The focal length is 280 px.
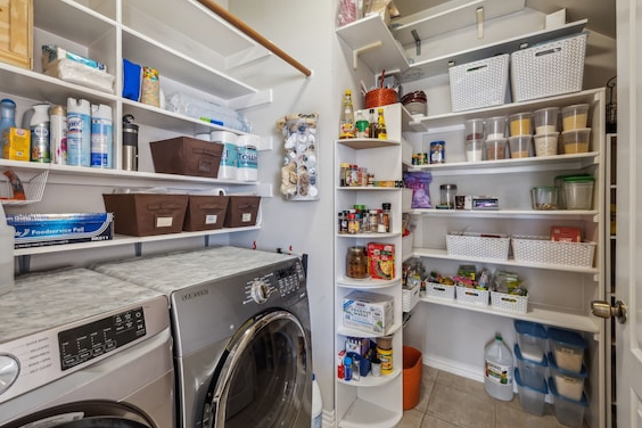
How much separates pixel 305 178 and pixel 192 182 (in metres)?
0.72

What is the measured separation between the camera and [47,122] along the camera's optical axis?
1017 millimetres

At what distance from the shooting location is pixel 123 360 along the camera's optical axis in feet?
2.15

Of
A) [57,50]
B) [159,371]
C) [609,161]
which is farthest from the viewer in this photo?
[609,161]

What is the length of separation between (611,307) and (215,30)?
2.15m

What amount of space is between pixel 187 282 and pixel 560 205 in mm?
2118

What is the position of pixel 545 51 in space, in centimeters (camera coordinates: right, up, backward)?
(127, 92, -161)

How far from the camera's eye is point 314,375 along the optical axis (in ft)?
5.62

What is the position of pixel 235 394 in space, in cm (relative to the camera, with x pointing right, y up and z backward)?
(-31, -64, -99)

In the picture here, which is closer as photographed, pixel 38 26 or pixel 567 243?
pixel 38 26

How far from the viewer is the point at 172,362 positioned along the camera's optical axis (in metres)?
0.77

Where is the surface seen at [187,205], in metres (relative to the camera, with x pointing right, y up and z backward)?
(-0.68, 0.05, -1.38)

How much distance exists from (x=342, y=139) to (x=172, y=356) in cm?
129

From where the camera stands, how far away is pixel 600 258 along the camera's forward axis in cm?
158

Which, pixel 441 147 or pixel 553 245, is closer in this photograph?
pixel 553 245

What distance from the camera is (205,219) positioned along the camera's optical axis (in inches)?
57.5

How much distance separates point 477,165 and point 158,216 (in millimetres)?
1948

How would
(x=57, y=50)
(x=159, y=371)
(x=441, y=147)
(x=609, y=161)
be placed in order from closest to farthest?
(x=159, y=371), (x=57, y=50), (x=609, y=161), (x=441, y=147)

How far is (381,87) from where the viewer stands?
1.77 metres

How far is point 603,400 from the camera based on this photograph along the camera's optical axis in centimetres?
159

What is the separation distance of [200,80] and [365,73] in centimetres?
116

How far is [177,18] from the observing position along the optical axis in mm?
1500

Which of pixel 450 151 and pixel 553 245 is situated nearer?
pixel 553 245
